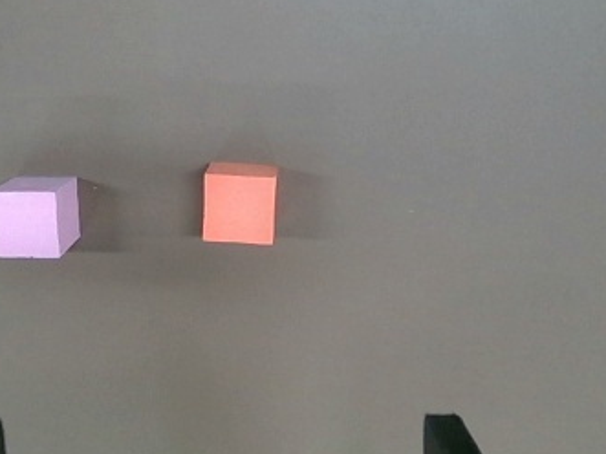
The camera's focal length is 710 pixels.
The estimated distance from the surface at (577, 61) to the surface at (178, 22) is 35.9 cm.
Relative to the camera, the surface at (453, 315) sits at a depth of 70.3 cm.
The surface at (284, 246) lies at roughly 68.0 cm from the camera.
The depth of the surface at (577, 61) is 63.6 cm.
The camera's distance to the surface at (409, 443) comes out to 74.0 cm.
